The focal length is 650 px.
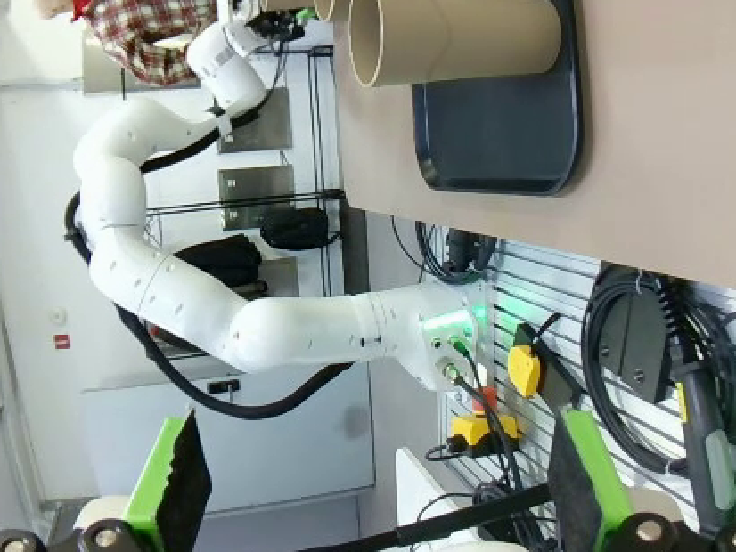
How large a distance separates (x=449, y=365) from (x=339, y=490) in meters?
3.71

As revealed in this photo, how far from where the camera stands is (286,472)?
4.27 m

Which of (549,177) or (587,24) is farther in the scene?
(549,177)

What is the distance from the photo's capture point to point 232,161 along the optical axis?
4.33m

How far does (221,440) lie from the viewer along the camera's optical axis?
4.10m

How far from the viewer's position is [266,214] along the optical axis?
438.4cm

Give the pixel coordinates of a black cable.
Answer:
(214, 403)

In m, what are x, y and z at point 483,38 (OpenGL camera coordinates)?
(0.088, 0.179, -0.459)

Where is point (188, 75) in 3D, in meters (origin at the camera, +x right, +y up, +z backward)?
(-0.691, 0.766, -2.330)

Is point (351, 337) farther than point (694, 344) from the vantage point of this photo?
Yes

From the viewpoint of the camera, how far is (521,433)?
0.92 m

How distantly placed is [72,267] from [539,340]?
398.3cm

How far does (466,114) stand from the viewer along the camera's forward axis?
2.204ft

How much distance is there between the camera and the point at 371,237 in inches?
165.51

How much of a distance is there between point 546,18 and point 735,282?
10.19 inches

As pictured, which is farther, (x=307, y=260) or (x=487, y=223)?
(x=307, y=260)

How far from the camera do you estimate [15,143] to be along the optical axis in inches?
153.84

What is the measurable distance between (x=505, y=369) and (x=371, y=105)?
45.2cm
